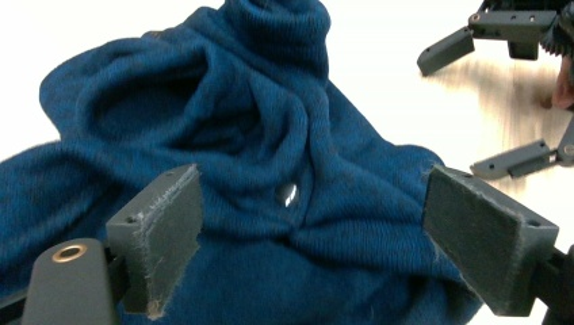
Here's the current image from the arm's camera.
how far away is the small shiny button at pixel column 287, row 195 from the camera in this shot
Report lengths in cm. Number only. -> 16.2
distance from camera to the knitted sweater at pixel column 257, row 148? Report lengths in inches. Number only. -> 7.1
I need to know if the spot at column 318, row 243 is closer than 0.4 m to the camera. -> Yes.
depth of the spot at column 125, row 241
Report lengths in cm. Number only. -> 6.3
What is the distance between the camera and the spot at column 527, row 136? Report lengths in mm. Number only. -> 226
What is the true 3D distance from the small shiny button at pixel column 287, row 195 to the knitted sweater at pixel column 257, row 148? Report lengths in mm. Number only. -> 37
